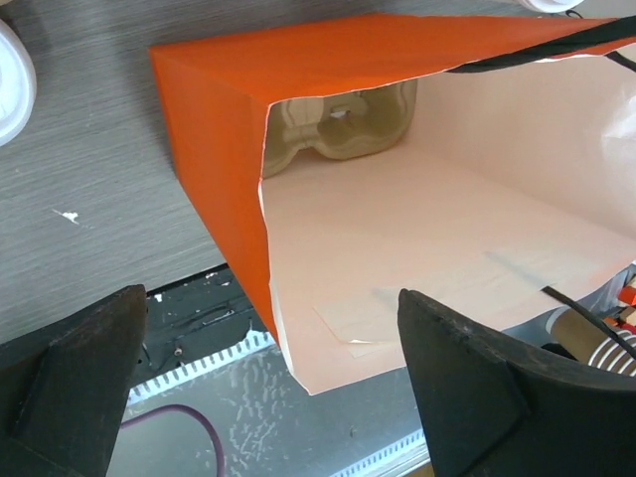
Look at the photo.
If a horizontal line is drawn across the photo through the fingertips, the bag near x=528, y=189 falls above it.
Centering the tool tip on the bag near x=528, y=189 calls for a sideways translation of 6.6 inches right.
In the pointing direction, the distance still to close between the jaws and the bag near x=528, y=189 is 5.0 inches.
